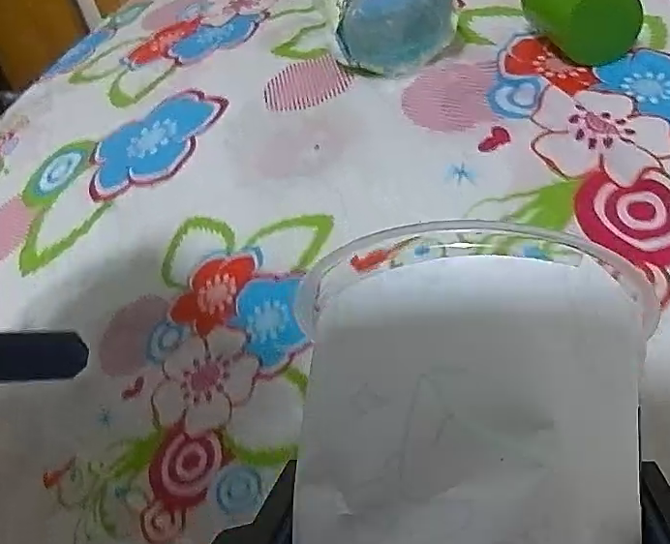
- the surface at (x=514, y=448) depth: 8.0 centimetres
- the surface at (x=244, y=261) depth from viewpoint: 23.8 centimetres
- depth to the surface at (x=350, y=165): 26.2 centimetres
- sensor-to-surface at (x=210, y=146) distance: 30.3 centimetres
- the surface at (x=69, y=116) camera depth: 38.8 centimetres
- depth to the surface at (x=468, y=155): 24.7 centimetres
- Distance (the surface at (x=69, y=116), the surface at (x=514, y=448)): 40.2 centimetres
